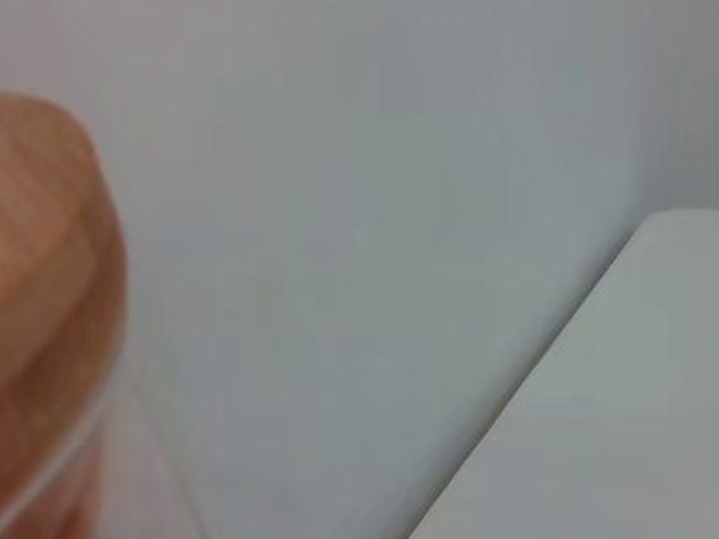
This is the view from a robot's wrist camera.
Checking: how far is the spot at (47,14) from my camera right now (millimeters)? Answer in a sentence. The depth of the spot at (47,14) is 322 millimetres.
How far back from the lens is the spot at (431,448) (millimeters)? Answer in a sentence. The camera is separated from the spot at (431,448) by 544 millimetres.
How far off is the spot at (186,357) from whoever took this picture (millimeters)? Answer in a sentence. The camera sees the spot at (186,357) at a depth of 387 millimetres.
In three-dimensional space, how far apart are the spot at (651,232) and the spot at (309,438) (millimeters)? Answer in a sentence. From the spot at (651,232) to the spot at (309,438) it is 396 millimetres.
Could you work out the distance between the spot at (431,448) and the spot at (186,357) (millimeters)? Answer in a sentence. As the crow flies, the spot at (431,448) to the spot at (186,357) is 197 millimetres.
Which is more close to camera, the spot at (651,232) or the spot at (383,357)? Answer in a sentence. In the comparison between the spot at (651,232) and the spot at (383,357), the closer to the camera is the spot at (383,357).
